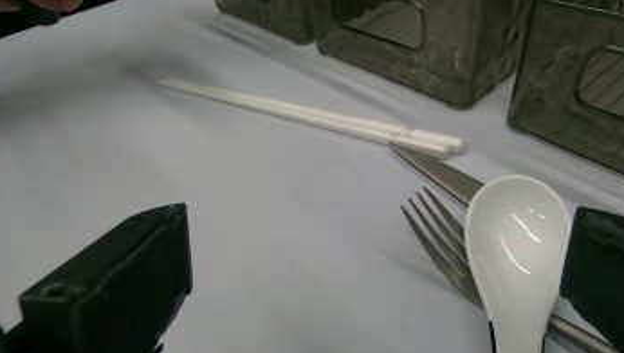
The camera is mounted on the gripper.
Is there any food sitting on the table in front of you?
No, there isn't any.
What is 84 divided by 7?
It's 12.
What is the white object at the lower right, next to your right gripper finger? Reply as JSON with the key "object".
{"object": "spoon"}
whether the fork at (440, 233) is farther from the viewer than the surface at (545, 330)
yes
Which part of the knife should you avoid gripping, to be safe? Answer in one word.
Blade
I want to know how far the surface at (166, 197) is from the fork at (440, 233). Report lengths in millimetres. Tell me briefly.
Around 157 millimetres.
